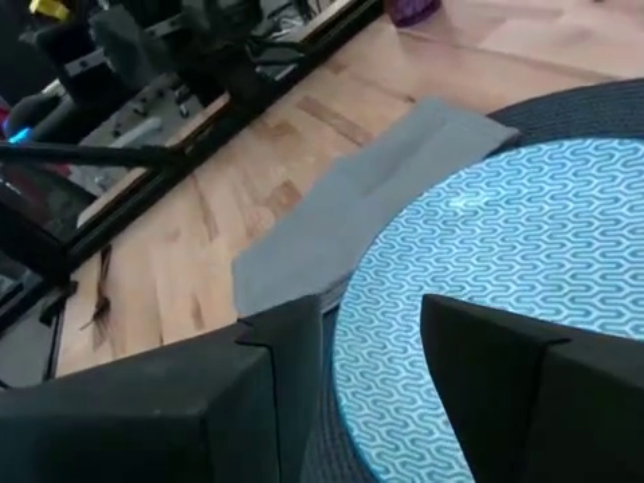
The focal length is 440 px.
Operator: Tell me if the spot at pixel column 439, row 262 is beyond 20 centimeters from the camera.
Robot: Yep
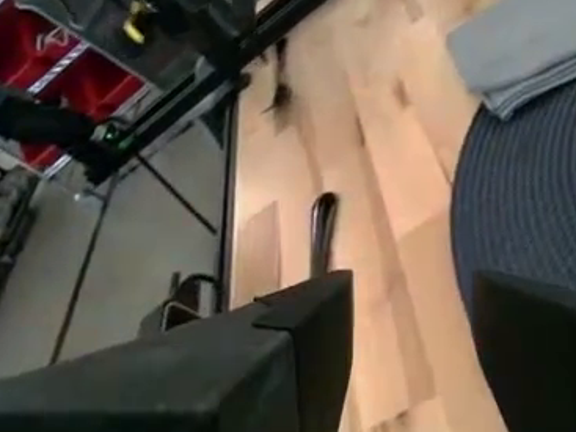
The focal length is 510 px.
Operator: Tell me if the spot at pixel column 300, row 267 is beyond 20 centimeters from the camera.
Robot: Yep
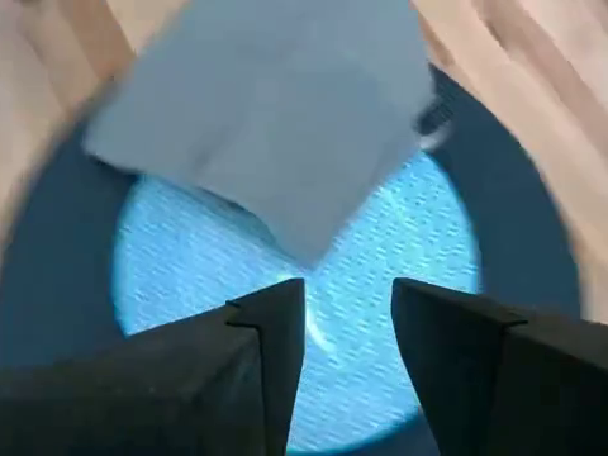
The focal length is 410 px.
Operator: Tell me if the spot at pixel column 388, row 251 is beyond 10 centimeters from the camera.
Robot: Yep
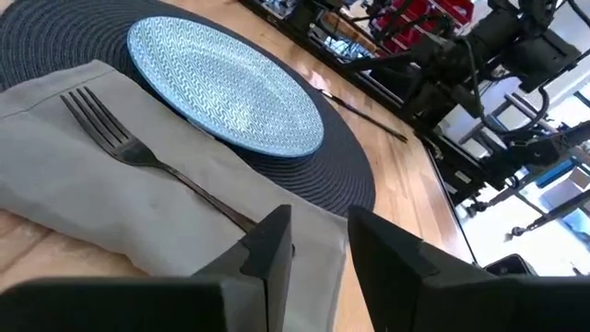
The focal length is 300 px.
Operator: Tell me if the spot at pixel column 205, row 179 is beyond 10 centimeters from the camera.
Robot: Yep
